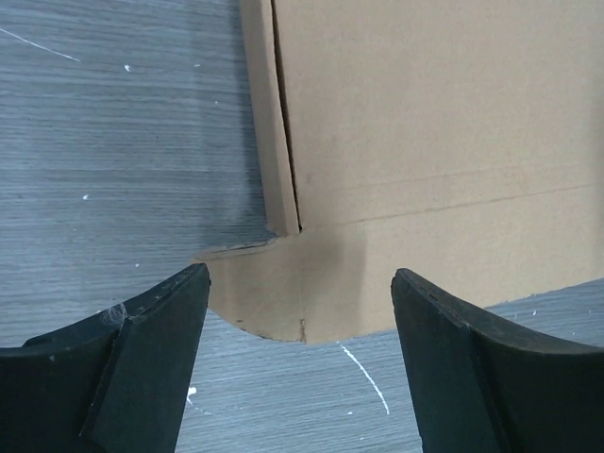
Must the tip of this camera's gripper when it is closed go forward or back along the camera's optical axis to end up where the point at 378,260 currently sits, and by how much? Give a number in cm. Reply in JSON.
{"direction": "forward", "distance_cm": 2.9}

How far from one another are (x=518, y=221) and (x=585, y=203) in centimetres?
4.8

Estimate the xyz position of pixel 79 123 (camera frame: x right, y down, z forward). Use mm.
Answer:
(-118, -55, 193)

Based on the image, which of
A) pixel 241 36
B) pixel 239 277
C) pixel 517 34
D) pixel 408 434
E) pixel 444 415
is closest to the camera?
pixel 444 415

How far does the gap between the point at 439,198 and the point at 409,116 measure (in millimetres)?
43

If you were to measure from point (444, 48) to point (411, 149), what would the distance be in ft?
0.17

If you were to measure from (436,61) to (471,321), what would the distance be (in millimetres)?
137

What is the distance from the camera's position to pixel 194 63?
20.5cm

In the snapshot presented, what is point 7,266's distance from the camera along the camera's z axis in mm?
190

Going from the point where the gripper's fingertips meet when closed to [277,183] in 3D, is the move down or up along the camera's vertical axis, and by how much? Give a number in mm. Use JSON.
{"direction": "up", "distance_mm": 37}

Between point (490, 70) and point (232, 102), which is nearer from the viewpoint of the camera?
point (490, 70)

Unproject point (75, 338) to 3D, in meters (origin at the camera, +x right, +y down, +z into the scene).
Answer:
(-0.046, 0.022, 0.074)

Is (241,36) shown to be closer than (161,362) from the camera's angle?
No

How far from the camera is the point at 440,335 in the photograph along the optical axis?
0.10 meters

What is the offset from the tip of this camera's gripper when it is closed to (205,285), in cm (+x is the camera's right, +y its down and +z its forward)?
(-3.6, 0.5, -0.6)

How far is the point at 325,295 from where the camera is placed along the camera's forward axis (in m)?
0.17

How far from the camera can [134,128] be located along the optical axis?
0.20 metres

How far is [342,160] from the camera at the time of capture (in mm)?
169

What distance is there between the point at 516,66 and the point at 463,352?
6.74 inches

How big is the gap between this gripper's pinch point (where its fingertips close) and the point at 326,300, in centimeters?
3.3

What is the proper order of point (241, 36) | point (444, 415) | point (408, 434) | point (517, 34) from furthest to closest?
1. point (408, 434)
2. point (241, 36)
3. point (517, 34)
4. point (444, 415)

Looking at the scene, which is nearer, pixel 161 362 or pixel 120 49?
pixel 161 362

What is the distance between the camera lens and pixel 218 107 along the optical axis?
211 millimetres

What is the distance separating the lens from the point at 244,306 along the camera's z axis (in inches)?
6.60

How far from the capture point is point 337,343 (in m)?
0.25

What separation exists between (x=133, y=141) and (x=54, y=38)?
0.202 ft

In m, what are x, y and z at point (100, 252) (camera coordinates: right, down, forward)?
(-0.111, 0.013, 0.202)
